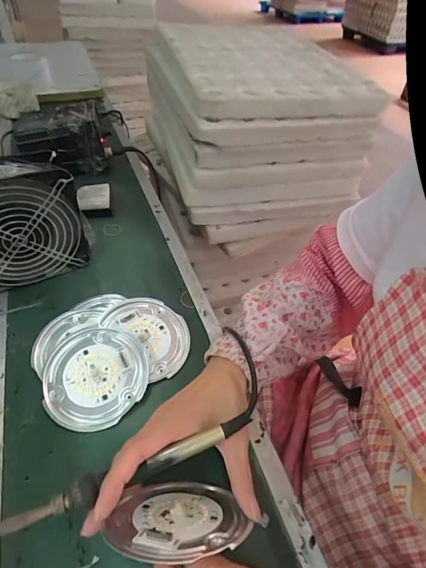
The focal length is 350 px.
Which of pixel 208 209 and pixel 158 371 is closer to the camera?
pixel 158 371

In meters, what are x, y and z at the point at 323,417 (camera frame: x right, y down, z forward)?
(0.136, 0.165, 0.430)

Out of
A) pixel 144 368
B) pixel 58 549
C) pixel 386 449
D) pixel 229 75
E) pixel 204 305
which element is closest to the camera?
pixel 58 549

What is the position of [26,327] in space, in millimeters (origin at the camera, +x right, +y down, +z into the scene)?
(-224, 53, 419)

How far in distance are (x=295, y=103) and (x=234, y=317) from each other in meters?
0.594

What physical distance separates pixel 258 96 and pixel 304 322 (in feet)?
1.461

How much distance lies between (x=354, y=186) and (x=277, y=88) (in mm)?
256

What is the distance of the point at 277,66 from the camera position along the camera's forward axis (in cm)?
70.9

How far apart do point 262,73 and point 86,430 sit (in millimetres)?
689

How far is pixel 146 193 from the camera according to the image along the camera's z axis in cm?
63.3

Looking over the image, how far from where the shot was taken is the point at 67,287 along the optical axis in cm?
46.8

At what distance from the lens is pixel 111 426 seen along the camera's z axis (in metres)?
0.342

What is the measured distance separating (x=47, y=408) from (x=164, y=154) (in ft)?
2.556

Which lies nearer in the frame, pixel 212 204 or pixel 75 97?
pixel 212 204

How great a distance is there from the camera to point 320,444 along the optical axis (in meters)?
0.410

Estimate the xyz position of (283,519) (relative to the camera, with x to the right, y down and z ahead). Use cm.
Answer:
(5.9, 19.8, 29.3)

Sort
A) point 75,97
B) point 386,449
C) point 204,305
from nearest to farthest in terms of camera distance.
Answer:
1. point 386,449
2. point 204,305
3. point 75,97

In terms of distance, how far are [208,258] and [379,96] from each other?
0.484 meters

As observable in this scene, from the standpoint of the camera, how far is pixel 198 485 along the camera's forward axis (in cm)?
30.3

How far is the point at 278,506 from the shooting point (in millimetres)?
299

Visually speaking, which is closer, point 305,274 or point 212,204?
point 305,274

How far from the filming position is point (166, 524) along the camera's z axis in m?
0.243

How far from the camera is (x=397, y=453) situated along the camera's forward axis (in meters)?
0.294
